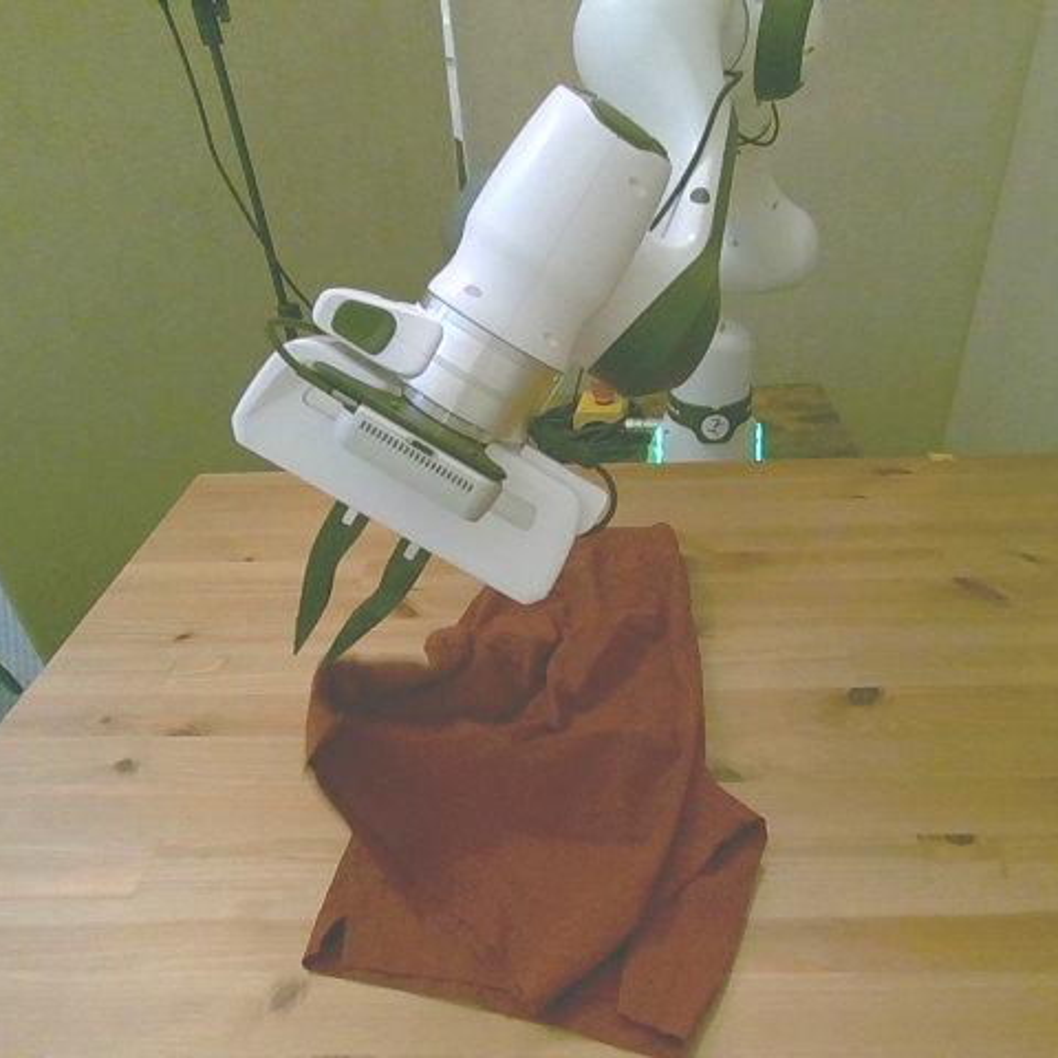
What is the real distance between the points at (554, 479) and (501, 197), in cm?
14.9
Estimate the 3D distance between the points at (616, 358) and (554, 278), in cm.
11.4
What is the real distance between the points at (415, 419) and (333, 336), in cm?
5.9
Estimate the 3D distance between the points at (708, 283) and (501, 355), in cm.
17.0
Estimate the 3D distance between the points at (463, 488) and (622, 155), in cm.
19.1
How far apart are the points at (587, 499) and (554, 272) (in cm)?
13.1
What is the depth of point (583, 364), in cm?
55.8
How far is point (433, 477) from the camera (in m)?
0.478
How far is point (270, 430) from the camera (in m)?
0.469
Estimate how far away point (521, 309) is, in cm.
43.5
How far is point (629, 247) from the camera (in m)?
0.447
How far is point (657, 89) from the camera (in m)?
0.606
